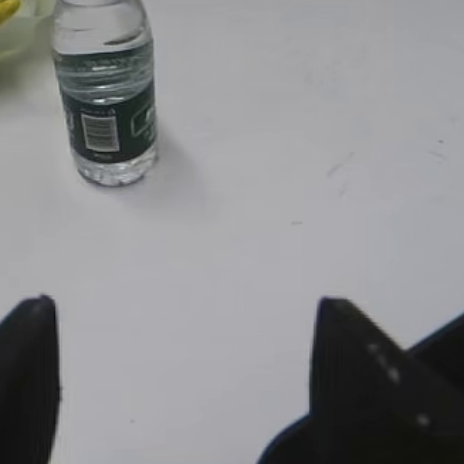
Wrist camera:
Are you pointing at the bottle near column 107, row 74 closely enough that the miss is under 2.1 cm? no
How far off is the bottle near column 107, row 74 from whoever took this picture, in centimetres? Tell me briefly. 39.0 cm or so.
